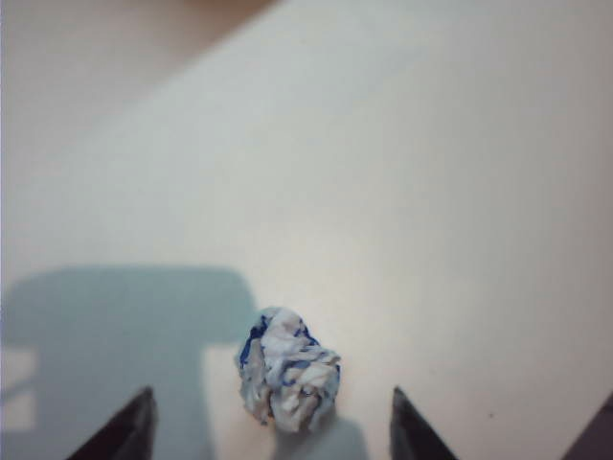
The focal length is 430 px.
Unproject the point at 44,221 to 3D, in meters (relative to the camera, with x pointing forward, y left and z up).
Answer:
(0.156, 0.096, 0.003)

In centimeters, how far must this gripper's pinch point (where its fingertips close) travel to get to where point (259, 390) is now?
4.7

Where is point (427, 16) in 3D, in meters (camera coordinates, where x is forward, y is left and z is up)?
(0.199, -0.051, 0.097)

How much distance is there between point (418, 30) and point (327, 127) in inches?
2.56

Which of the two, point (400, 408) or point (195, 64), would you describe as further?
point (195, 64)

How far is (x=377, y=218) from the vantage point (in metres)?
0.174

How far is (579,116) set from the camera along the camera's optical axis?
0.199 metres

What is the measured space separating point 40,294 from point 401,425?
0.130 meters

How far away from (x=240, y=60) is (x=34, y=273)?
112 millimetres

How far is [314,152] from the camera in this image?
177 mm

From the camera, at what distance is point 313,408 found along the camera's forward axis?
0.137 m

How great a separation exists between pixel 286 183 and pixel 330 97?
0.141ft

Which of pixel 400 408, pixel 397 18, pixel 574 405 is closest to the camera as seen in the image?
pixel 400 408

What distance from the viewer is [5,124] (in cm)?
16.1

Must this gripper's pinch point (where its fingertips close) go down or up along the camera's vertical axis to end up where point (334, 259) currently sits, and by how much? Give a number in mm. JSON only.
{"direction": "up", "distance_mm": 27}

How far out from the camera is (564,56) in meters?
0.205

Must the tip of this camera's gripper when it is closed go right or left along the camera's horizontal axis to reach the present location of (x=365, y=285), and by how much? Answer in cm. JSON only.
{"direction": "right", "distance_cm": 2.9}

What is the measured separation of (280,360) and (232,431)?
0.035 metres

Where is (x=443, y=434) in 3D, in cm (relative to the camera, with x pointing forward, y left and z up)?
(16.0, -4.7, -7.5)

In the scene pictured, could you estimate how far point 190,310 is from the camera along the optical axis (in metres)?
0.156

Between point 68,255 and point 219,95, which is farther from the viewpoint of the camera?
point 219,95

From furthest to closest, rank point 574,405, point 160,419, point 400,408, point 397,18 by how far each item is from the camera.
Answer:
point 397,18 > point 574,405 > point 160,419 > point 400,408

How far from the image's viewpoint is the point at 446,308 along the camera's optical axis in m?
0.171

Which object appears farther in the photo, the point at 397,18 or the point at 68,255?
the point at 397,18

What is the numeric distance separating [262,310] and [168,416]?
0.047m

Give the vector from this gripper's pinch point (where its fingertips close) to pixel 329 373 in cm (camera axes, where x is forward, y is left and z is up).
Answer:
(3.9, -1.4, -0.6)

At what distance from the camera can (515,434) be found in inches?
6.46
